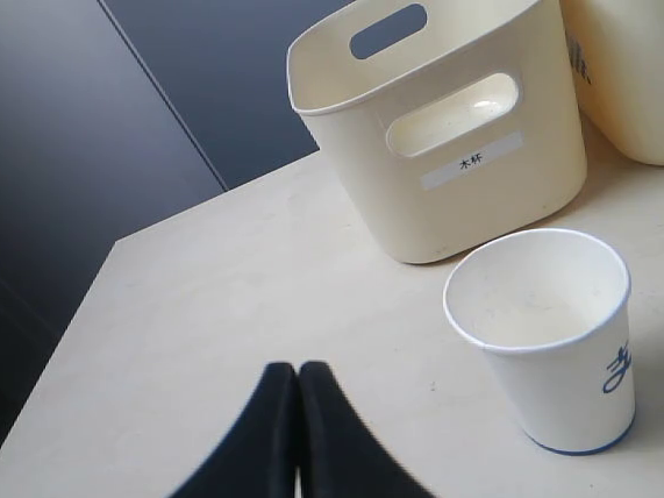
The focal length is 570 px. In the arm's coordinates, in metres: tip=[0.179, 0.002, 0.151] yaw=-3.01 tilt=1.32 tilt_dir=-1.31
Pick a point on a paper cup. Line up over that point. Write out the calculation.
Paper cup: pixel (548, 332)
Where the gripper would land: below the picture
Gap right in the picture ≈ 0.069 m
Gap up in the picture ≈ 0.140 m
Picture right, in the arm's axes = (cos(yaw), sin(yaw)) = (cos(-3.01), sin(-3.01)) = (-0.991, -0.131)
Picture up, in the arm's axes = (-sin(yaw), cos(yaw)) = (0.131, -0.991)
Move = gap right · picture right + gap up · picture up = 0.069 · (-0.991, -0.131) + 0.140 · (0.131, -0.991) = (-0.050, -0.148) m
Target = tip + move = (0.179, 0.002) + (-0.050, -0.148) = (0.129, -0.146) m
Length of the move = √((-0.050)² + (-0.148)²) = 0.156 m
Lined up before moving (within 0.02 m)? 0.156 ≥ 0.02, so no
